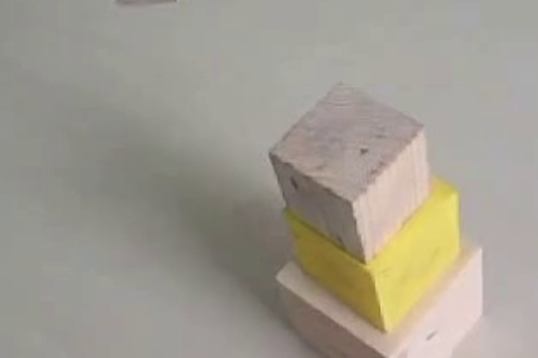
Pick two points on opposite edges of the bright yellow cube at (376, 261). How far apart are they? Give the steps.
Physical size ≈ 7.8 cm
Endpoints: (312, 276), (459, 243)
Apparent size = √((459 - 312)² + (276 - 243)²) = 151 px
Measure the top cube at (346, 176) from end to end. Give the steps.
Physical size ≈ 6.7 cm
Endpoints: (306, 222), (402, 114)
Apparent size = √((402 - 306)² + (222 - 114)²) = 144 px
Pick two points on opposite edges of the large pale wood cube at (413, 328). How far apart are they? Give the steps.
Physical size ≈ 10.2 cm
Endpoints: (307, 341), (477, 321)
Apparent size = √((477 - 307)² + (341 - 321)²) = 171 px
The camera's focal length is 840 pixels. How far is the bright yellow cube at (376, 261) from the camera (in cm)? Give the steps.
Distance = focal length × physical size / apparent size = 840 × 7.8 / 151 = 43.4 cm
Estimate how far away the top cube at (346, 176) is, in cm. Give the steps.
Distance = focal length × physical size / apparent size = 840 × 6.7 / 144 = 39.1 cm
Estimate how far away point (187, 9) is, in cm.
72.9
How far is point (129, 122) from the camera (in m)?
0.669
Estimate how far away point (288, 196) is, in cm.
39.5
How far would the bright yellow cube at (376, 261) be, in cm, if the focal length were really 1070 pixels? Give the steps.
Distance = focal length × physical size / apparent size = 1070 × 7.8 / 151 = 55.3 cm
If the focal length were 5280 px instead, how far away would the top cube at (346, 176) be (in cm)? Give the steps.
Distance = focal length × physical size / apparent size = 5280 × 6.7 / 144 = 245.7 cm
